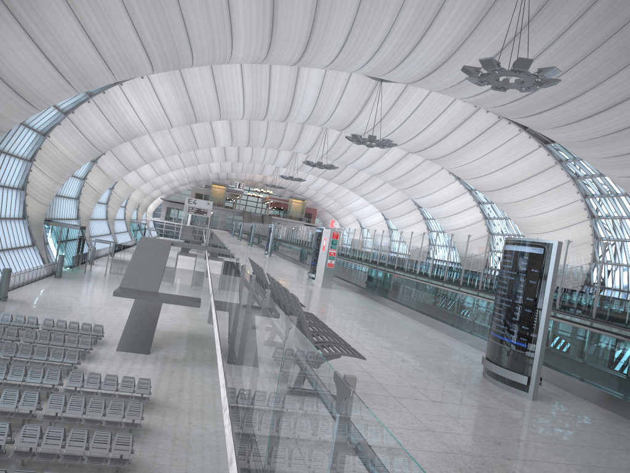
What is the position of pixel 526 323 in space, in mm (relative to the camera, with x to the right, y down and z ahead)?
(2537, 1035, 6531)

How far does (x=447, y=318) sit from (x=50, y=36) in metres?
21.7

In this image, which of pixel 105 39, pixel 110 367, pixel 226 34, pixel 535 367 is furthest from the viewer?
pixel 226 34

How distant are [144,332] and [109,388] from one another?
8615 mm

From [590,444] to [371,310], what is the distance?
26.0 feet

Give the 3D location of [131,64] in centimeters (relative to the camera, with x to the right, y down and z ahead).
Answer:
(-930, -868, 2763)

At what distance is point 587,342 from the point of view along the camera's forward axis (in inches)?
283

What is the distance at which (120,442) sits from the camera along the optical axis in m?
13.8

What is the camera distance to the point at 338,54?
2985cm

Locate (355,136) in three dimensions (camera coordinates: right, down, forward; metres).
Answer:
(2.99, -7.30, 39.85)

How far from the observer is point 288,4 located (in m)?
25.3

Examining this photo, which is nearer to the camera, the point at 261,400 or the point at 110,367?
the point at 261,400

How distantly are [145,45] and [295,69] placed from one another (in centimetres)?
1658

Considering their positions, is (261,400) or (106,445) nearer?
(261,400)

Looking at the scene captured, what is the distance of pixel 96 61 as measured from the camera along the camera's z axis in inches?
1030

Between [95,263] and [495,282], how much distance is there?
53.0 metres

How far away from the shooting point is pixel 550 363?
7844 millimetres

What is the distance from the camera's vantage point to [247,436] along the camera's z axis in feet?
10.3

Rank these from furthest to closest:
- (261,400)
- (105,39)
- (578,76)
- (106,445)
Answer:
(578,76), (105,39), (106,445), (261,400)

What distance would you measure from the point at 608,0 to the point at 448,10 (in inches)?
276

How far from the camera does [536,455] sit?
4431mm

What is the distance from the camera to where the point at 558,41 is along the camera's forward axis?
26.9 meters

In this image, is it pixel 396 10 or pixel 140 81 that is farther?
pixel 140 81
